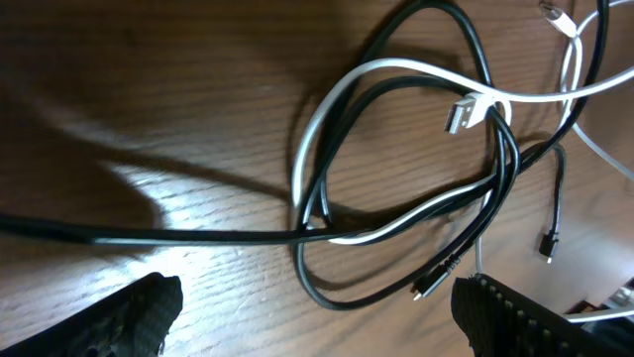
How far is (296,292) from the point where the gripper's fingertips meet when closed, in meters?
0.055

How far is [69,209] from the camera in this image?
0.088 metres

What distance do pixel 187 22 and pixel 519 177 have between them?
0.218 meters

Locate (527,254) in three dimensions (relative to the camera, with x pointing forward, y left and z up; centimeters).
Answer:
(27.6, -18.0, -6.5)

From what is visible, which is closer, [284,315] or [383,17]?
[383,17]

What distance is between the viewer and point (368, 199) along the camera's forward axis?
148 millimetres

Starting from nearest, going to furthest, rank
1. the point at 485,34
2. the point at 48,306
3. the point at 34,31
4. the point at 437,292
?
the point at 34,31 < the point at 48,306 < the point at 485,34 < the point at 437,292

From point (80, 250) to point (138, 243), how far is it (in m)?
0.016

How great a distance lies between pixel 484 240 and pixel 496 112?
0.101m

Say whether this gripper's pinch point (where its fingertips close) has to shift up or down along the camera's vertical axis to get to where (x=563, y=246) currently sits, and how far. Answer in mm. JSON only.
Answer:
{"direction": "down", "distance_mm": 33}

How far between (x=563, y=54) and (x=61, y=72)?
0.238 m

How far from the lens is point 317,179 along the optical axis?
12.2 cm

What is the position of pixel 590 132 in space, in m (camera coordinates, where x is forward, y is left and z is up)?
(0.248, -0.211, 0.036)

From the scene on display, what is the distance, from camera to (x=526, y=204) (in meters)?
0.237

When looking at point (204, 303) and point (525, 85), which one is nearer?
point (204, 303)

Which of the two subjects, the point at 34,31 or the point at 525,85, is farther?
the point at 525,85

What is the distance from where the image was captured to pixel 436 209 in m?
0.172

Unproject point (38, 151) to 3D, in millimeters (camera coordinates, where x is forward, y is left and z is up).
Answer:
(80, 70, 7)

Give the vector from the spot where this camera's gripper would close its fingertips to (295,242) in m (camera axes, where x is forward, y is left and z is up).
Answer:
(0.031, 0.008, 0.009)

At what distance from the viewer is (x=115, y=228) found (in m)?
0.095

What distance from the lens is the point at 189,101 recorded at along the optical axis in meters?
0.093

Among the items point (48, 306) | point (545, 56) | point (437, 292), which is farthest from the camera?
point (437, 292)

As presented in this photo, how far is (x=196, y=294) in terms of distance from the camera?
119mm

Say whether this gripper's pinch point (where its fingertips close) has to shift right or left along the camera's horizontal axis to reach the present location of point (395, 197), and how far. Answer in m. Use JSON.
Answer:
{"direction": "right", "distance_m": 0.038}

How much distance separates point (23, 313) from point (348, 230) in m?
0.111

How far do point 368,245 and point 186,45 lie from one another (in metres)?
0.117

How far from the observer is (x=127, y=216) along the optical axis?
0.096 m
